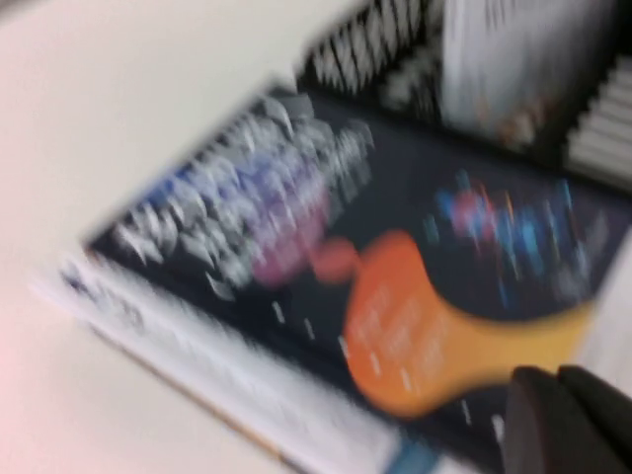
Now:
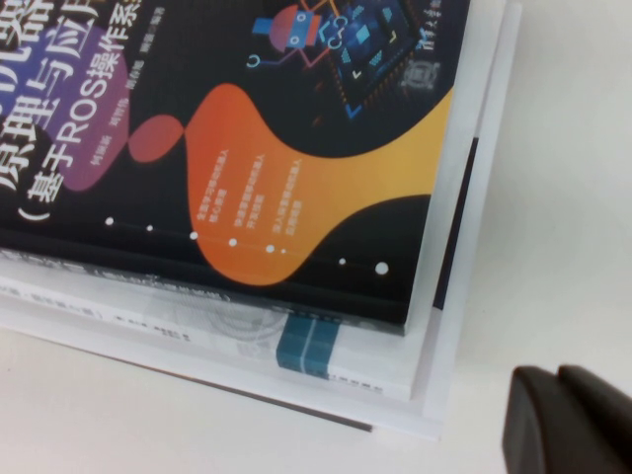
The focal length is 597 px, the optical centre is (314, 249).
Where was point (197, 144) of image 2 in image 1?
[367, 278]
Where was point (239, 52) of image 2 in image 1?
[420, 216]
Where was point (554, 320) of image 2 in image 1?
out of view
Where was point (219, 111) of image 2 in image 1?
[392, 257]
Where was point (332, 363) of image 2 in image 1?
out of view
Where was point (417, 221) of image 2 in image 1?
hidden
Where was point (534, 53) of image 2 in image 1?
out of view
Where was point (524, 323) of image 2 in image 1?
out of view
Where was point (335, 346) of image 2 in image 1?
out of view
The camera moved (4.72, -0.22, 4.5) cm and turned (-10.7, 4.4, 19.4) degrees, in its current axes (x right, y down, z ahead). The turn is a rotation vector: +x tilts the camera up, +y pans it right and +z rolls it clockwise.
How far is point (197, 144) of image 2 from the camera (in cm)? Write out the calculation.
In image 1: (367, 278)
Lens distortion: small
Without the rotation = (367, 278) rotated by (10.7, -4.4, -19.4) degrees = (310, 156)
Disparity in x = 310 - 197 = 113 px
Pixels from centre = 310 - 314 = -4 px
Depth = (focal length · move right - pixels from centre · move ahead) / disparity = (597 · 4.72 - (-4) · 4.5) / 113 = (2817.84 - (-18)) / 113 = 2835.84 / 113 = 25.1 cm
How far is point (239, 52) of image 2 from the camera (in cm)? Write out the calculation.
In image 1: (420, 216)
Lens distortion: small
Without the rotation = (420, 216) rotated by (10.7, -4.4, -19.4) degrees = (340, 78)
Disparity in x = 340 - 239 = 101 px
Pixels from centre = 340 - 314 = 26 px
Depth = (focal length · move right - pixels from centre · move ahead) / disparity = (597 · 4.72 - 26 · 4.5) / 101 = (2817.84 - 117) / 101 = 2700.84 / 101 = 26.7 cm
